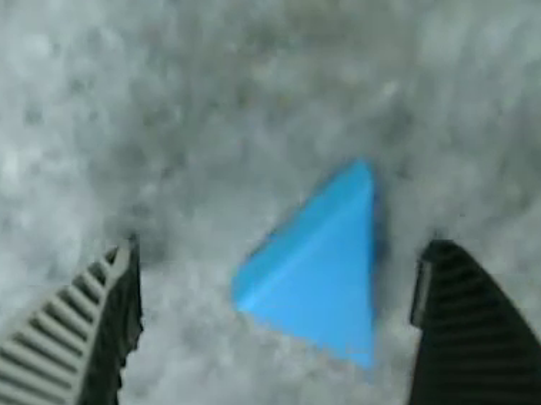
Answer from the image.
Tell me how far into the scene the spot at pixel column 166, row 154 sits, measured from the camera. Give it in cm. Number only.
10.9
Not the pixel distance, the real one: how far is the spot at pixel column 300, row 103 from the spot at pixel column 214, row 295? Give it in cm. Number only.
5.0
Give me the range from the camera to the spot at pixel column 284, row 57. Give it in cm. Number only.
9.9
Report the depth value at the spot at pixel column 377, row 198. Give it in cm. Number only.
11.8
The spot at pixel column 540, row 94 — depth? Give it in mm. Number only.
104
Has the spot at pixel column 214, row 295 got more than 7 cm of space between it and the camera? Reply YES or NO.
YES
